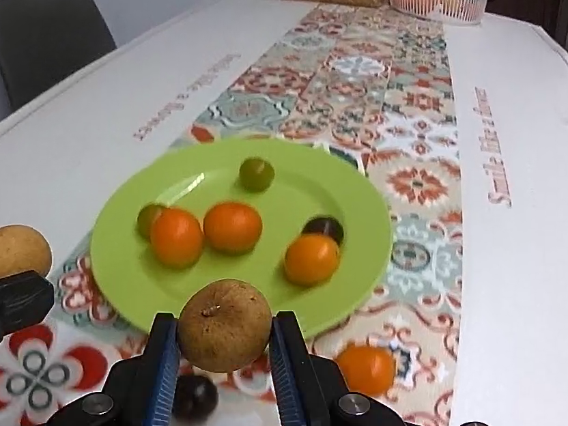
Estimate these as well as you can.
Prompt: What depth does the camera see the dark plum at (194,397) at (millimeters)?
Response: 203 mm.

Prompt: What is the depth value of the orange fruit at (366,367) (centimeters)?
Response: 20 cm.

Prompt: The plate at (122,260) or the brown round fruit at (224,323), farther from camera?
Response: The plate.

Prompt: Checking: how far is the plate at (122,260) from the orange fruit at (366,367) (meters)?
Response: 0.18 m.

